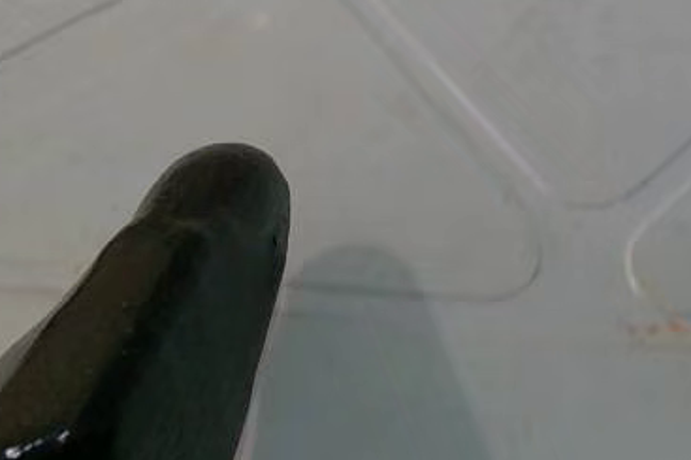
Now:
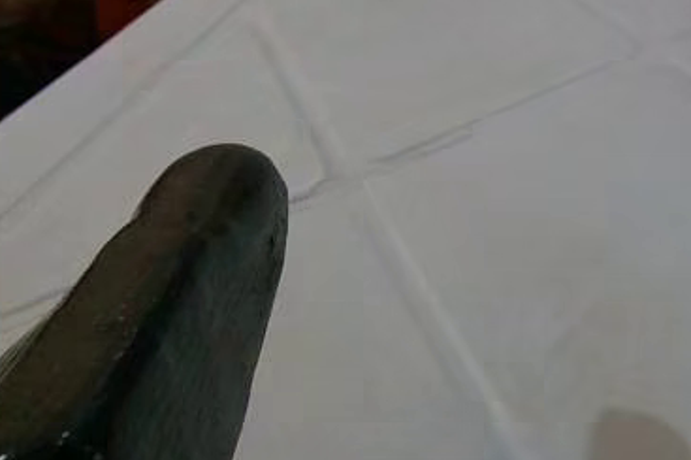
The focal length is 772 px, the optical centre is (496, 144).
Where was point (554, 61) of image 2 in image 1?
out of view
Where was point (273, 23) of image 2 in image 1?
out of view
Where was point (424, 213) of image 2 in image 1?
out of view
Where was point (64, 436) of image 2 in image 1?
on the gripper
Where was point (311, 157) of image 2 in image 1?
out of view
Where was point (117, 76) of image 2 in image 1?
out of view
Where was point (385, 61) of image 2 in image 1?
out of view
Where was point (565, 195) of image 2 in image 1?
out of view
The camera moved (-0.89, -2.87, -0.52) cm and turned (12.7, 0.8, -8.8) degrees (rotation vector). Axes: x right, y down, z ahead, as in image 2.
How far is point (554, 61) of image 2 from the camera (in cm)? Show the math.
In image 1: out of view, so can't triangulate
Depth ≈ 23.8 cm
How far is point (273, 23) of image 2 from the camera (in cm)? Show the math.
In image 1: out of view, so can't triangulate
Depth ≈ 25.2 cm
